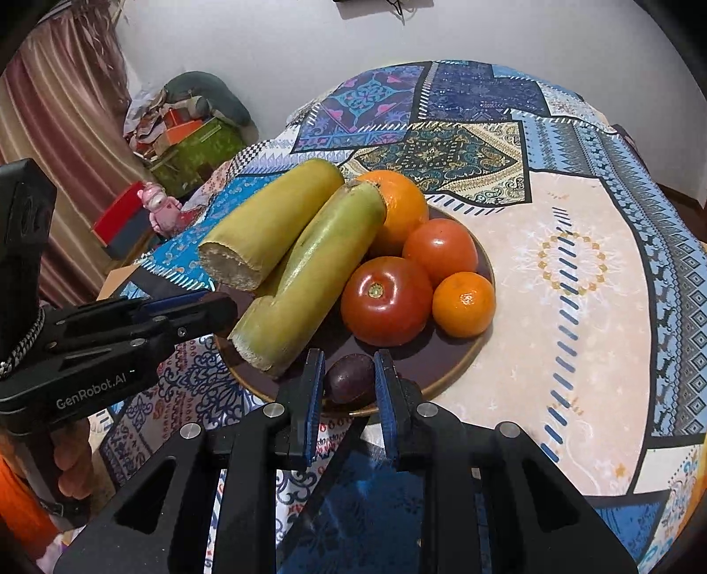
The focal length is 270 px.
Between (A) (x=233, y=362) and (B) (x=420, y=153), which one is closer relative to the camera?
(A) (x=233, y=362)

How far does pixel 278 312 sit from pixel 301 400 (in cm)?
5.4

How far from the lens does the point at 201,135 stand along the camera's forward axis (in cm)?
115.0

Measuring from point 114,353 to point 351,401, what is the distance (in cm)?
10.0

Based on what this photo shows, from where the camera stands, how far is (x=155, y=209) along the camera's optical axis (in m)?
0.762

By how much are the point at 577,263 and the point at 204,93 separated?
1705 mm

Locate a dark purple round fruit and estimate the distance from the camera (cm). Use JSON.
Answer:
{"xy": [351, 380], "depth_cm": 11.2}

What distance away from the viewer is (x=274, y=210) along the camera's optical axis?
5.14 inches

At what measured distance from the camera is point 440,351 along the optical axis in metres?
0.137

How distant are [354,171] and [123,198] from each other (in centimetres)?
95.9

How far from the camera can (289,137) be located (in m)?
0.430

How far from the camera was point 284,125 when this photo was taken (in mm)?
1322

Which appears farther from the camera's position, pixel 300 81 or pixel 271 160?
pixel 300 81

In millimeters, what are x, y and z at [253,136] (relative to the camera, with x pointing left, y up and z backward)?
(569, 965, -1418)

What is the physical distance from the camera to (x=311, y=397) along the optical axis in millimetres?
86

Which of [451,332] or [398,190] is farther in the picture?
[398,190]

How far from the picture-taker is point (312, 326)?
0.137 meters

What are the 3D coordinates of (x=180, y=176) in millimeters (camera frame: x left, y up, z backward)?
(929, 655, -1226)
